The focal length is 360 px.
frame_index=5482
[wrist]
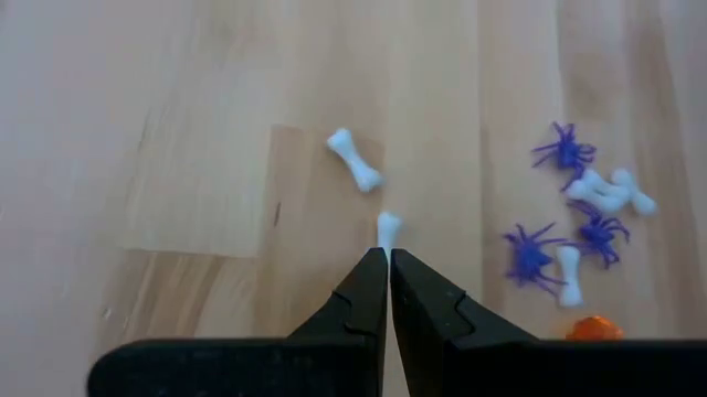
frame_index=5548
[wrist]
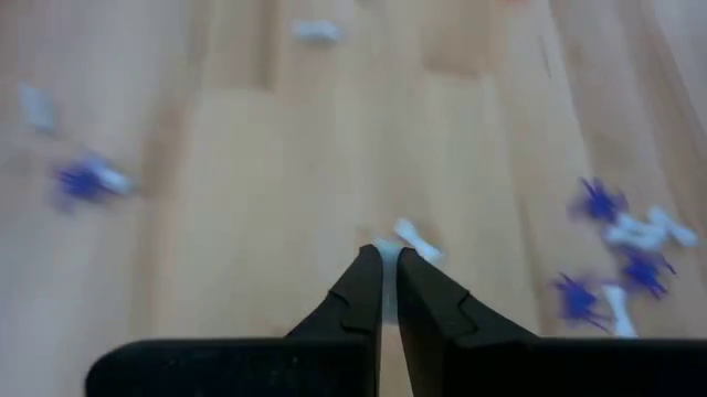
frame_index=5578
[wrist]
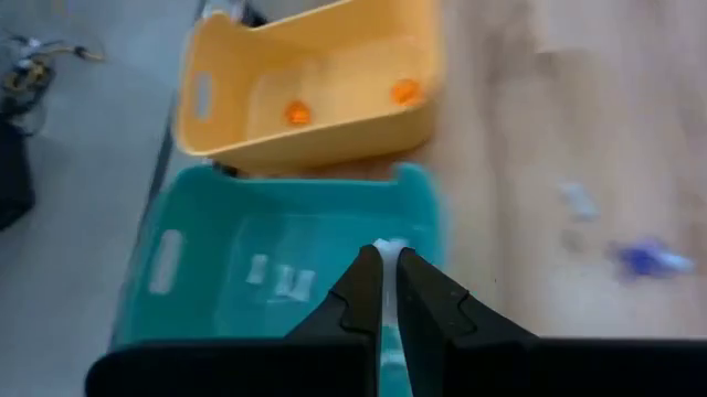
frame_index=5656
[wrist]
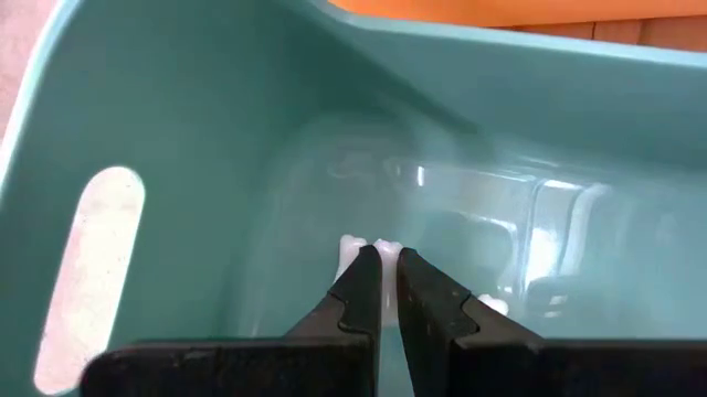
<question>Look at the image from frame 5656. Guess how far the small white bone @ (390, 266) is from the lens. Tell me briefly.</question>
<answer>9.7 cm from the camera.</answer>
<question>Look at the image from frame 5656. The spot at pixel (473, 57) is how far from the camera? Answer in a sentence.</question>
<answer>That's 8.2 cm.</answer>
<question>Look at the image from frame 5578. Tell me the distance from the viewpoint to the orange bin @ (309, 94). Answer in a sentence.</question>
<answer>The orange bin @ (309, 94) sits about 34.0 cm away.</answer>
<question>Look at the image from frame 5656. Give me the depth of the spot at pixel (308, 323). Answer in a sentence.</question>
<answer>I'd estimate 6.3 cm.</answer>
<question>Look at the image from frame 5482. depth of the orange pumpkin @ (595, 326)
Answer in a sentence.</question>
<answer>It's roughly 14.1 cm from the lens.</answer>
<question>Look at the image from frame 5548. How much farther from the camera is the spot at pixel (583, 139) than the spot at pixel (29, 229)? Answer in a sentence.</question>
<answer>It's 3.3 cm deeper.</answer>
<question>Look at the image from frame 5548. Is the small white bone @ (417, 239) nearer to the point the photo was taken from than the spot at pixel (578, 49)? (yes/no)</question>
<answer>Yes.</answer>
